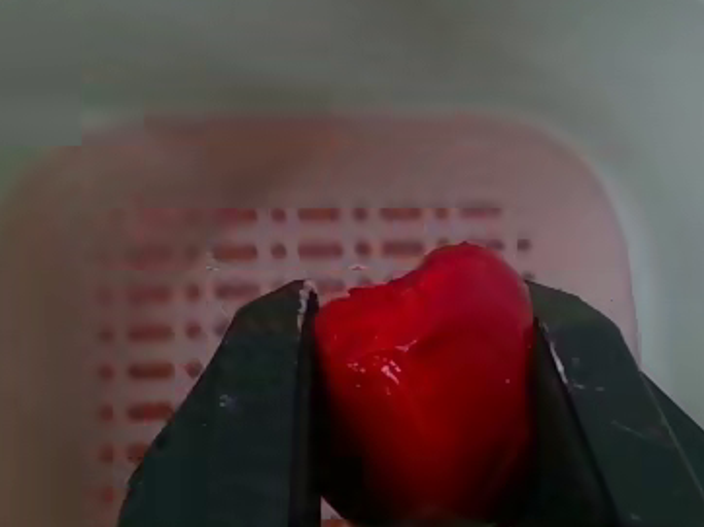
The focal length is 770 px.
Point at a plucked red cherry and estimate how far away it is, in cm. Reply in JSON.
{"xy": [422, 354], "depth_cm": 7.1}
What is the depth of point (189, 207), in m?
0.155
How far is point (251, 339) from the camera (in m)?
0.074
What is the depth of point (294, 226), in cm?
15.7
